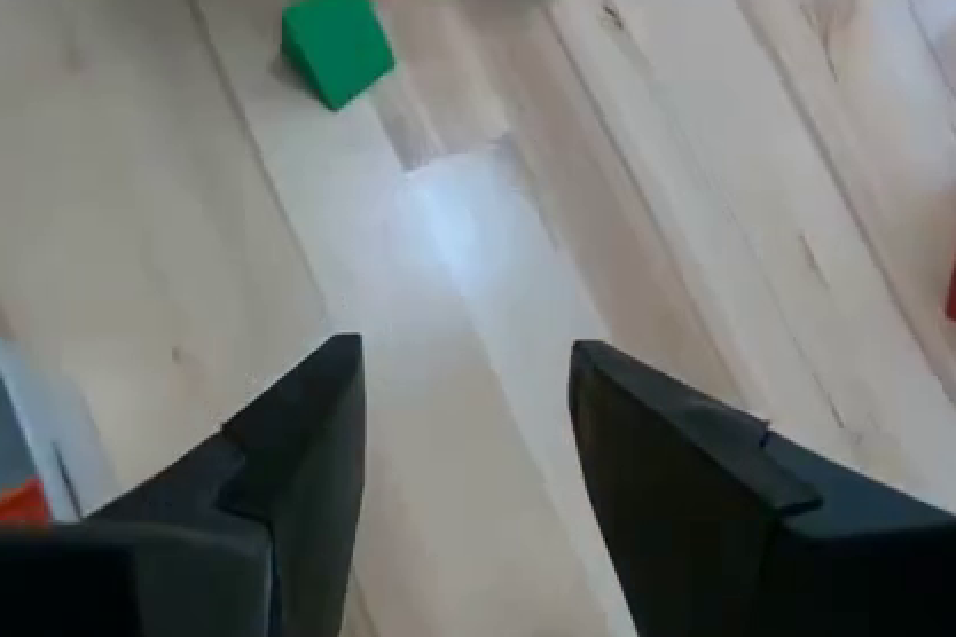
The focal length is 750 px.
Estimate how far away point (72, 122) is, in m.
0.249
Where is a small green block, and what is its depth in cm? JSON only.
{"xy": [333, 40], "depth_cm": 25.4}
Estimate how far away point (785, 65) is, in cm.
29.7
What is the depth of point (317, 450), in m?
0.074
